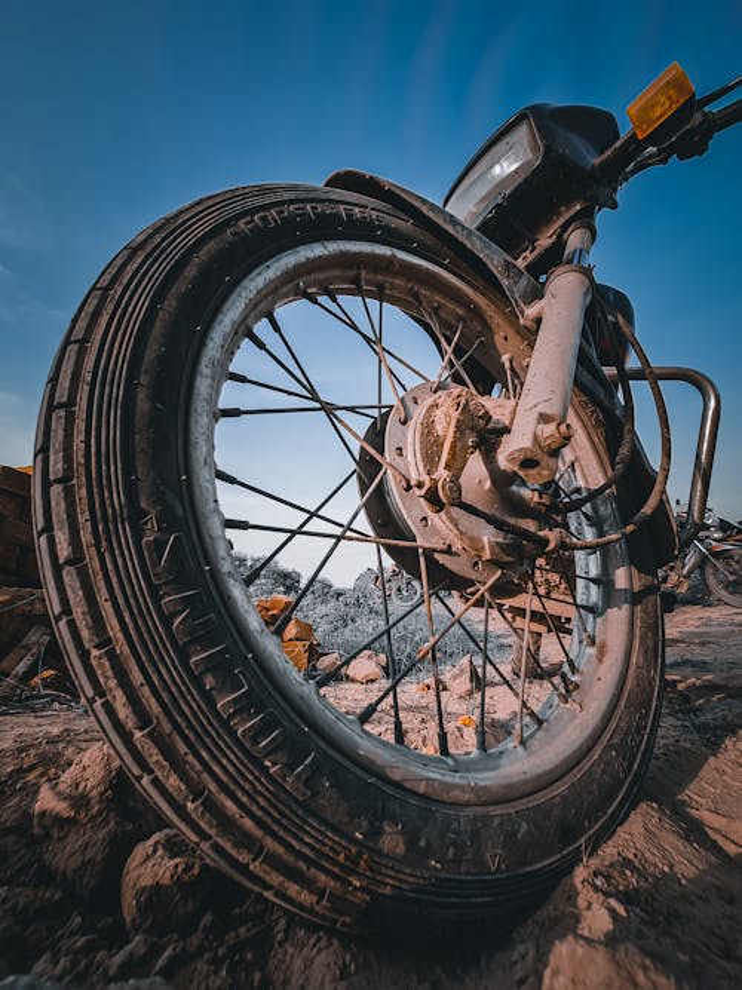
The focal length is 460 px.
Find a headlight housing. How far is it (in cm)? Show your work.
Location: (494, 172)
Edges: (456, 215), (533, 128)
Apparent size = √((533 - 456)² + (215 - 128)²) = 116 px
Real size ≈ 17.7 cm
Distance from the camera = focal length × real size / apparent size = 460 × 17.7 / 116 = 70.2 cm
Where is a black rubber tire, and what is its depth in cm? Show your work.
Location: (195, 644)
Edges: (88, 294), (444, 923)
Apparent size = √((444 - 88)² + (923 - 294)²) = 723 px
Real size ≈ 47.8 cm
Distance from the camera = focal length × real size / apparent size = 460 × 47.8 / 723 = 30.4 cm
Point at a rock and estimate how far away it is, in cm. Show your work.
Location: (89, 823)
Edges: (82, 895), (98, 742)
Apparent size = √((98 - 82)² + (895 - 742)²) = 154 px
Real size ≈ 11.5 cm
Distance from the camera = focal length × real size / apparent size = 460 × 11.5 / 154 = 34.4 cm
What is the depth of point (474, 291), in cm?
58.1
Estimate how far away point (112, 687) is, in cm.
28.4
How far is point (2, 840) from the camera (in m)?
0.337
